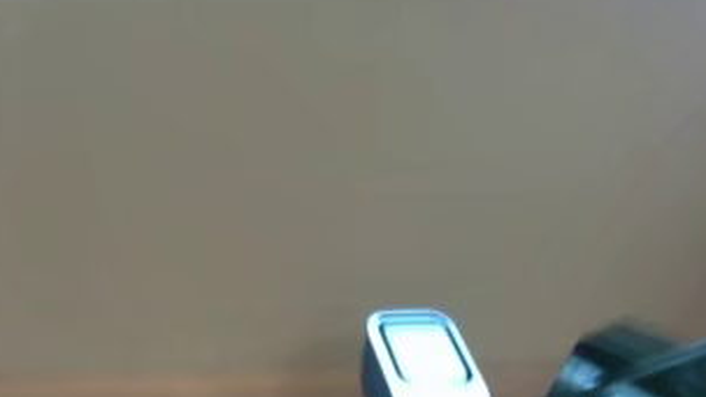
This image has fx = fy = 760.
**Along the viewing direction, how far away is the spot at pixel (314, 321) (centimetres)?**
About 76.4 cm.

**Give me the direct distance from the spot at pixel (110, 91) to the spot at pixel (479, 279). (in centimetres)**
About 41.4 cm.

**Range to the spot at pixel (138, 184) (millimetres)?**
About 664 mm.

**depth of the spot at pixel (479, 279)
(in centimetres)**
About 80.3 cm.

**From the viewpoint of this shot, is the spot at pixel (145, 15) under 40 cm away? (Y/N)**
N.

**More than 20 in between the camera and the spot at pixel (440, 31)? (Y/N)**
Y.

